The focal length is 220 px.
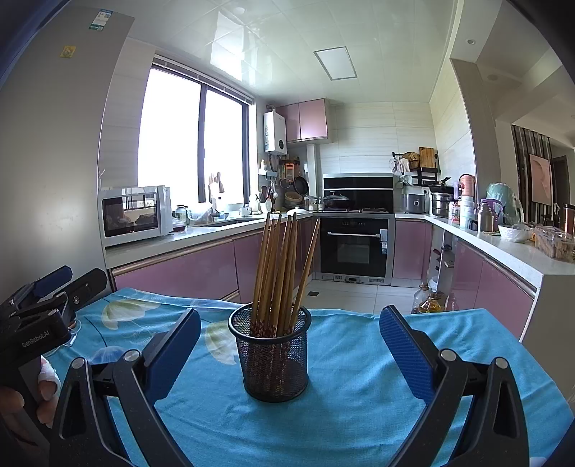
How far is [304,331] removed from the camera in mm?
207

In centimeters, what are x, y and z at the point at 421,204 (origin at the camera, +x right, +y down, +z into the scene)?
(147.0, -49.5, 210.6)

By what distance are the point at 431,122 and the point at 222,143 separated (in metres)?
2.60

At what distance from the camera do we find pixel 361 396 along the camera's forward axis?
0.683 ft

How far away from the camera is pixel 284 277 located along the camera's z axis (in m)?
0.27

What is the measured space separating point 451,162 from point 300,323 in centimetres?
242.0

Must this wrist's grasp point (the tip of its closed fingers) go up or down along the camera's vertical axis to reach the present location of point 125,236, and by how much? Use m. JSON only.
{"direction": "up", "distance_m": 0.092}

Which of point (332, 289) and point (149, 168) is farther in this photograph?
point (332, 289)

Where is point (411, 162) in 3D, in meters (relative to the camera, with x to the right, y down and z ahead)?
(1.523, -1.072, 2.290)

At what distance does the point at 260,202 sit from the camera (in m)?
2.44

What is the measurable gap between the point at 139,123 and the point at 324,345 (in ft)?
5.30

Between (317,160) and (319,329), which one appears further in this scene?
(317,160)

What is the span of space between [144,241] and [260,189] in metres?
1.72

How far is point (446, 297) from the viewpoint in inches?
51.56

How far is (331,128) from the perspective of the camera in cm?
264.2

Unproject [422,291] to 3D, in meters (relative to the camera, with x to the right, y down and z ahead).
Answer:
(1.025, 0.325, 1.450)

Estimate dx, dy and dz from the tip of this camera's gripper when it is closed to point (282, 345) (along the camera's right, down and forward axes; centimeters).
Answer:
(-0.7, 5.6, 6.8)

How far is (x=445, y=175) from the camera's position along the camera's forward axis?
1.96 metres

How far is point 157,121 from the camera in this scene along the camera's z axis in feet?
4.18

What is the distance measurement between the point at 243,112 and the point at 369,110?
5.400 feet

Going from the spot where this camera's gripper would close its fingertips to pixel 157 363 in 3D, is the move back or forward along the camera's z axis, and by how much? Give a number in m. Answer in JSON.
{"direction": "back", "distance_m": 0.067}

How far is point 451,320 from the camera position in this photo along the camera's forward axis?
0.32 m

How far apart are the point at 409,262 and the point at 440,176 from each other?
47.06 inches

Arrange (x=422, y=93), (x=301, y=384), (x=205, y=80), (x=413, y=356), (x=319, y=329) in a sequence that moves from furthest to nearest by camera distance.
1. (x=422, y=93)
2. (x=205, y=80)
3. (x=319, y=329)
4. (x=301, y=384)
5. (x=413, y=356)

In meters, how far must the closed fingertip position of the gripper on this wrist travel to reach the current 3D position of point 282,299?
0.13

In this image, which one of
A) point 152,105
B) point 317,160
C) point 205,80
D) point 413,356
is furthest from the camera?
point 317,160

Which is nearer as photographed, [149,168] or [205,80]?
[149,168]
